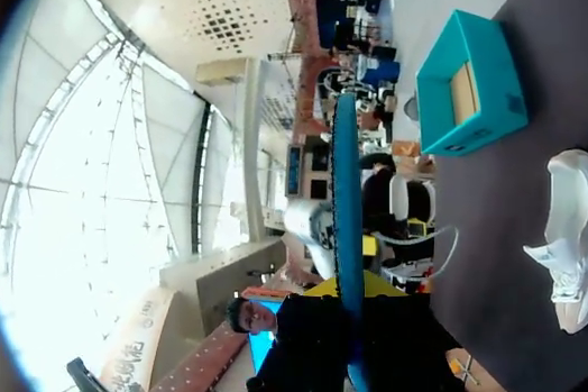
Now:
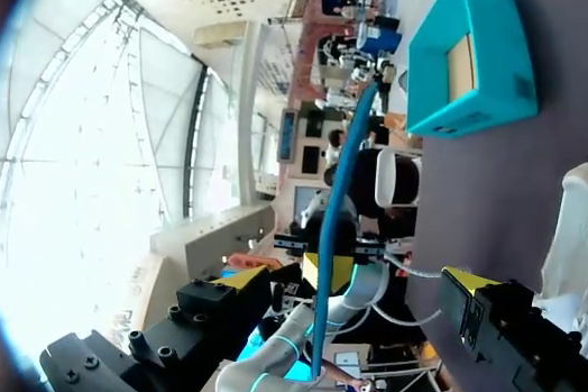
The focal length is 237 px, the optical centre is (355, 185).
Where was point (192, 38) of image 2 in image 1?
[194, 75]
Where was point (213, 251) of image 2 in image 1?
[225, 286]
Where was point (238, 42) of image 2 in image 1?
[239, 79]
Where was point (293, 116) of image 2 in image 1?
[298, 151]
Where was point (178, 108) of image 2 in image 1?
[184, 145]
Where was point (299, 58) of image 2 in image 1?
[300, 93]
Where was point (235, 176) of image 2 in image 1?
[243, 213]
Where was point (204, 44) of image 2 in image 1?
[206, 81]
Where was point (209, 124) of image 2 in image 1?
[214, 161]
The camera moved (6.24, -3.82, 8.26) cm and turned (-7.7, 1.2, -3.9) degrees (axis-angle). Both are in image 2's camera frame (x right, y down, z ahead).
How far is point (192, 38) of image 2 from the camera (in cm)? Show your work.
Match in image 1: (194, 75)
Lens distortion: too large to triangulate
Estimated depth: about 520.6 cm
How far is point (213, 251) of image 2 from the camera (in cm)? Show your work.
Match in image 1: (225, 286)
Lens distortion: too large to triangulate
Estimated depth: about 547.7 cm
